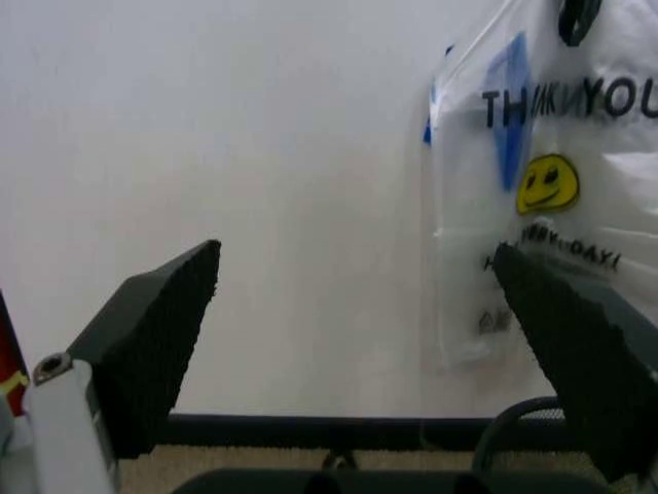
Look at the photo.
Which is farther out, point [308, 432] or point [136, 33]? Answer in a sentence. The more distant is point [308, 432].
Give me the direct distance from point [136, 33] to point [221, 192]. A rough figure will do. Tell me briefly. Around 0.17 m.
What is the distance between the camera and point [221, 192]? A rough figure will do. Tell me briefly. 0.46 m, roughly.
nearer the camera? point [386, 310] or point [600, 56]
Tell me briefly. Should be point [600, 56].
